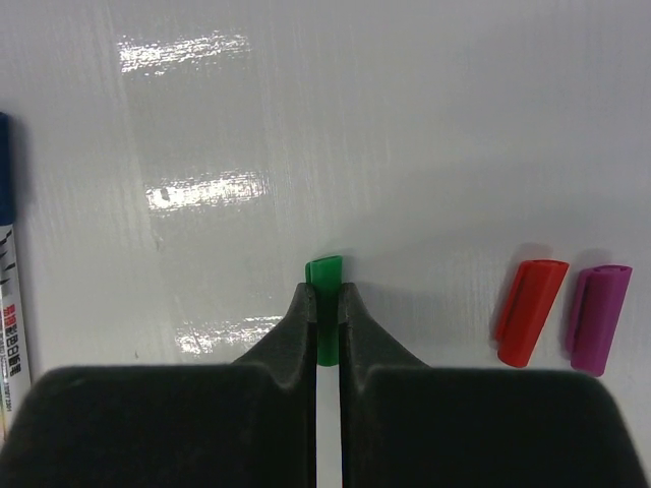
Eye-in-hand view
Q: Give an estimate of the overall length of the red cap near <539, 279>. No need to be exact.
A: 41 millimeters
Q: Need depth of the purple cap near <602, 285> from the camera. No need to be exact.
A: 137 millimeters
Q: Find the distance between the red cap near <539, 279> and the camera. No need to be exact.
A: 138 millimeters
